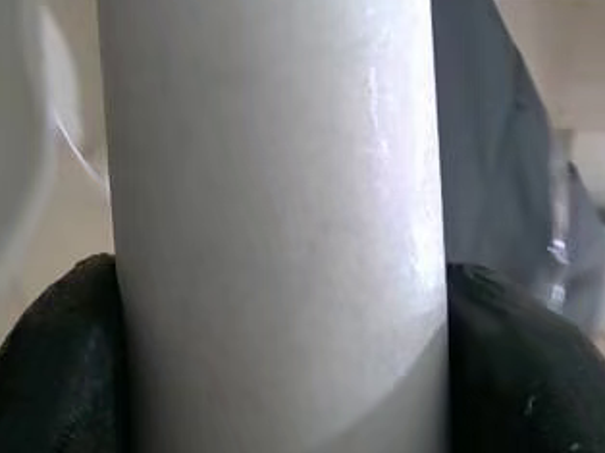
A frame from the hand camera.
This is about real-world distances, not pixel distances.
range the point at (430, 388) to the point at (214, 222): 0.027 m
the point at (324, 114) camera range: 0.074 m
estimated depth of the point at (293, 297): 0.073 m
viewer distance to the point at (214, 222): 0.074 m
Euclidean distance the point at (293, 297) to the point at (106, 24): 0.035 m
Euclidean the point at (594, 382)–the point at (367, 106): 0.032 m
